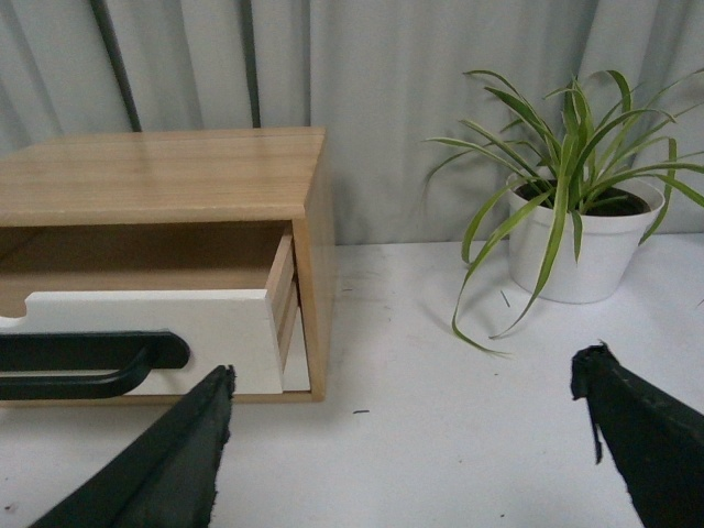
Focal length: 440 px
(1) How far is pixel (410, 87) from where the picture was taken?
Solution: Depth: 57.6 centimeters.
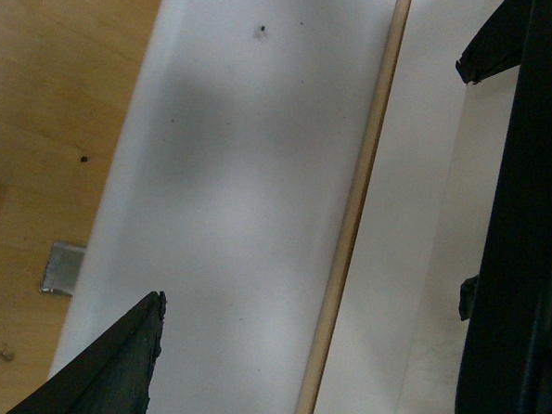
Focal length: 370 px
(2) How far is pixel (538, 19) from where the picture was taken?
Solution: Depth: 8.1 centimeters.
